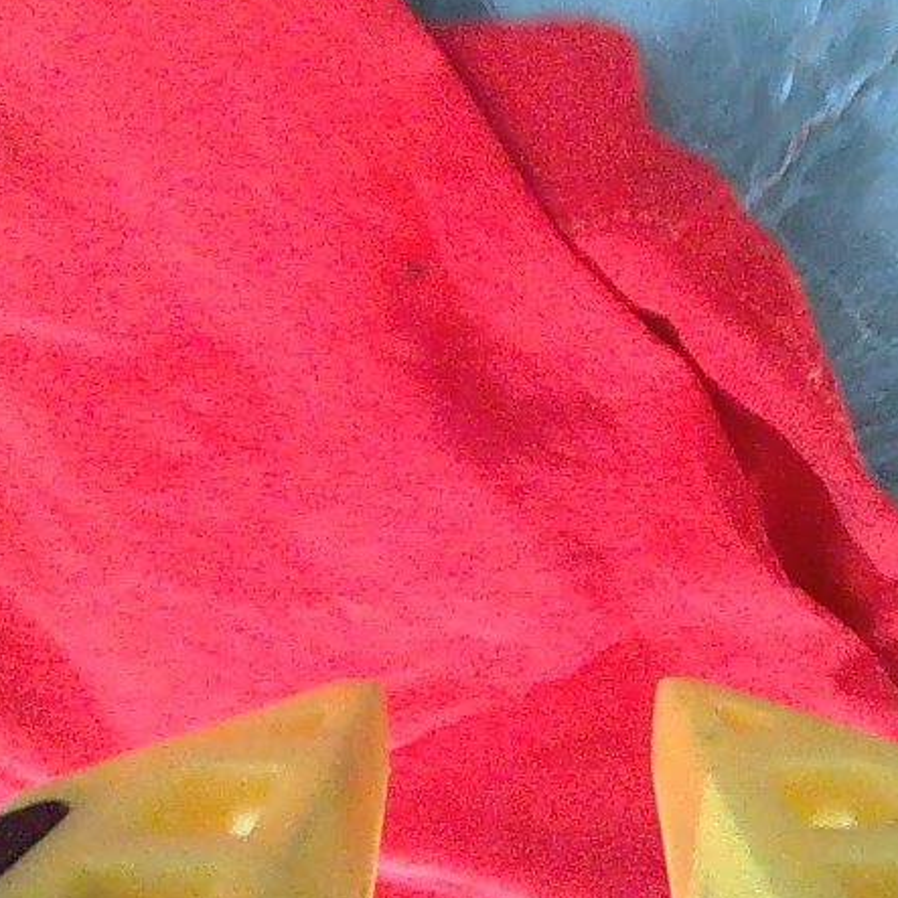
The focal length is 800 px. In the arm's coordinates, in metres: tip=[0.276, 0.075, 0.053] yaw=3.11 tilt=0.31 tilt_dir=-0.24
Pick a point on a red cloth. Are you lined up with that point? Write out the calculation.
Red cloth: at (317, 341)
Spot straight below the gripper: (580, 572)
Error right in the picture ≈ -0.040 m
Error up in the picture ≈ 0.034 m
Picture right, in the arm's axes = (cos(yaw), sin(yaw)) = (cos(3.11), sin(3.11)) = (-1.000, 0.032)
Picture up, in the arm's axes = (-sin(yaw), cos(yaw)) = (-0.032, -1.000)
Move = error right × picture right + error up × picture up = -0.040 × (-1.000, 0.032) + 0.034 × (-0.032, -1.000) = (0.039, -0.035) m
Target = tip + move = (0.276, 0.075) + (0.039, -0.035) = (0.315, 0.040) m
Distance to move = √(0.039² + (-0.035)²) = 0.052 m
Lined up (within 0.02 m)? 0.052 ≥ 0.02, so no
